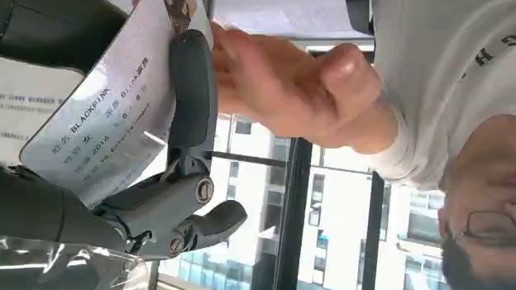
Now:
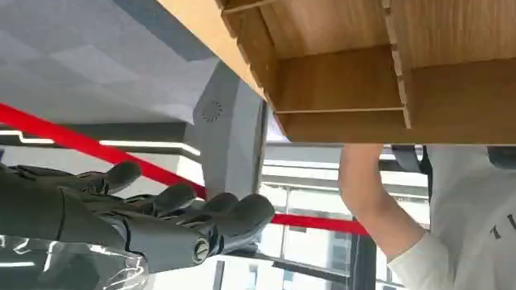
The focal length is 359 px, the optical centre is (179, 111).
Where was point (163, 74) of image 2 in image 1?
out of view
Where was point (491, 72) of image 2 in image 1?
out of view
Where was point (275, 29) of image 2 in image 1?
out of view
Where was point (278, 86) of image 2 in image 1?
out of view
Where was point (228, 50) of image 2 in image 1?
out of view
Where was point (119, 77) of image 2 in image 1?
out of view
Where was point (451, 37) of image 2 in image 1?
out of view
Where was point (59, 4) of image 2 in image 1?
out of view
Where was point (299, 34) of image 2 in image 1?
out of view
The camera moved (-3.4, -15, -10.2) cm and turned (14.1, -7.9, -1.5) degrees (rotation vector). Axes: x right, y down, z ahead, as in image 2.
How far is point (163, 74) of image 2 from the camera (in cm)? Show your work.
Match in image 1: out of view, so can't triangulate
Depth by eye: about 257.0 cm
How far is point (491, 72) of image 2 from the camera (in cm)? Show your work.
Match in image 1: out of view, so can't triangulate
Depth by eye: about 24.3 cm
